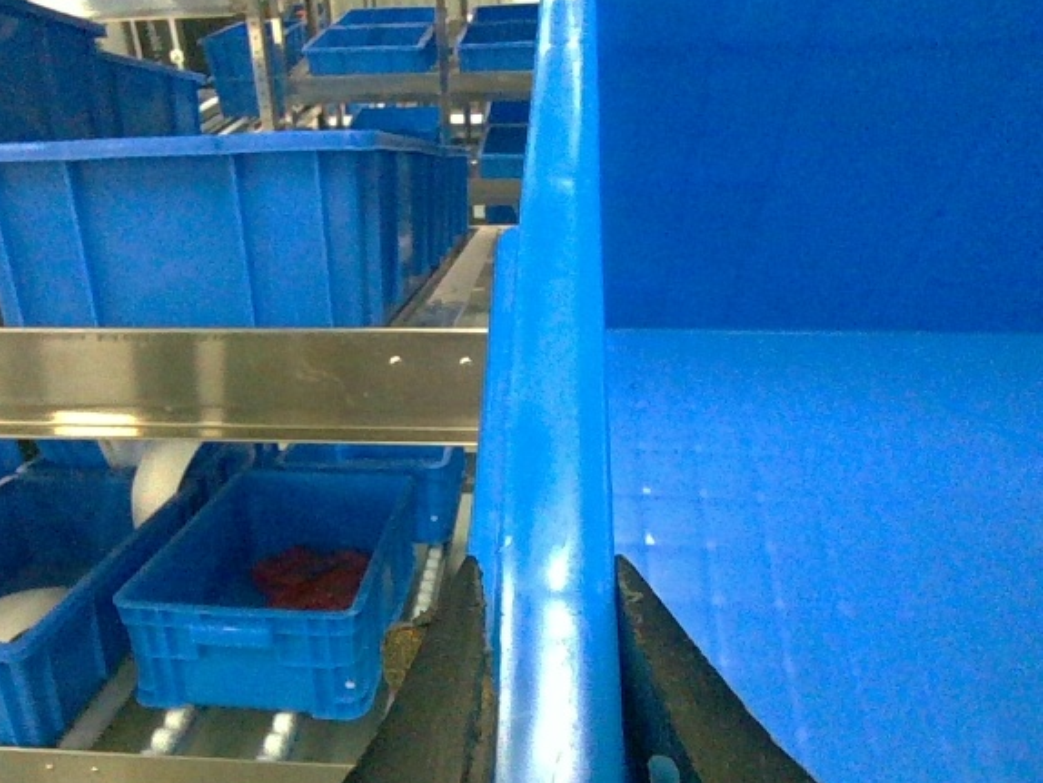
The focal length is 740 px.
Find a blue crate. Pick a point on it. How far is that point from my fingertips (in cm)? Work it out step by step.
Where the fingertips would meet: at (543, 582), depth ≈ 10.0 cm
Blue crate: at (209, 644), depth ≈ 92.4 cm
Forward = object depth - fingertip depth = 92.4 - 10.0 = 82.4 cm
Right of the fingertips ≈ -34.9 cm
Down from the fingertips ≈ 26.5 cm
Straight-line distance = √(forward² + right² + down²) = √(82.4² + (-34.9)² + 26.5²) = 93.3 cm
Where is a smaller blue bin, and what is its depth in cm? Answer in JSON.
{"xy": [435, 467], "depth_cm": 122.9}
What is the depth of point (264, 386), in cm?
59.3
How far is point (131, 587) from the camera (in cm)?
96.3
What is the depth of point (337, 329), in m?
0.57
